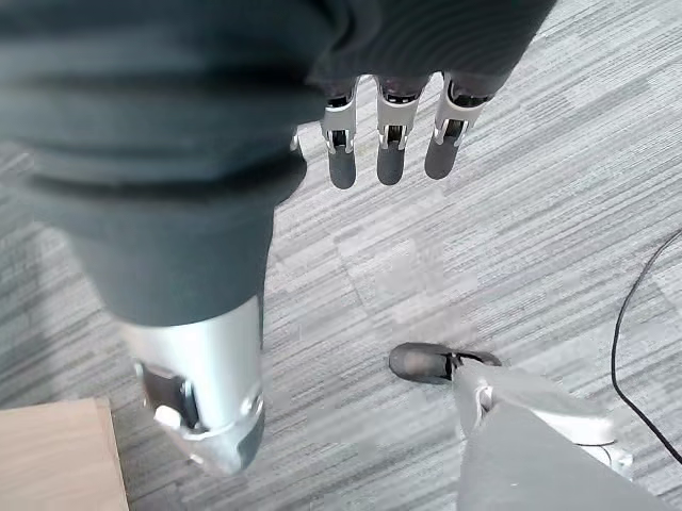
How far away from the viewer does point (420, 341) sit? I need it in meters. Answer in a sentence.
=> Relative to the camera, point (420, 341) sits at a depth of 0.563 m.
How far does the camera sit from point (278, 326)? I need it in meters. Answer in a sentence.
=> From the lens, point (278, 326) is about 0.605 m away.
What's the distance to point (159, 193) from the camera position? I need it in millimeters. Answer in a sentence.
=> The distance from the camera to point (159, 193) is 52 mm.
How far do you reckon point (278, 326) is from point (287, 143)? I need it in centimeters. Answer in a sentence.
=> The actual distance between point (278, 326) and point (287, 143) is close to 56.3 cm.
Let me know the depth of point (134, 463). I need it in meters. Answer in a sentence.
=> The estimated depth of point (134, 463) from the camera is 0.602 m.
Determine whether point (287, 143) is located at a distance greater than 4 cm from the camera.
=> Yes
